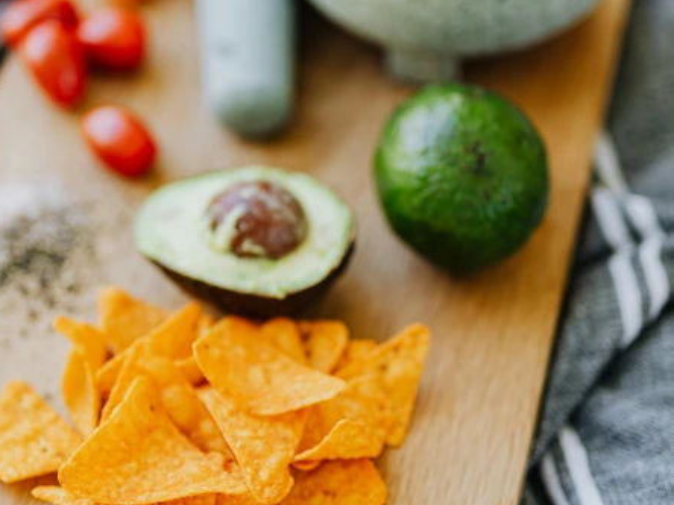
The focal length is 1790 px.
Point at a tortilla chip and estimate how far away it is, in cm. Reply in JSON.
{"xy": [143, 458], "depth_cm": 70.6}
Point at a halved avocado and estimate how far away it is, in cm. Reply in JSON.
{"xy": [248, 238], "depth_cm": 73.6}
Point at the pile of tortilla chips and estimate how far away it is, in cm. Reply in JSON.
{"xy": [192, 452], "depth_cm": 71.5}
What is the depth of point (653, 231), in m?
0.811
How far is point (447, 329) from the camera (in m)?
0.780
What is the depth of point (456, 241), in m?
0.750
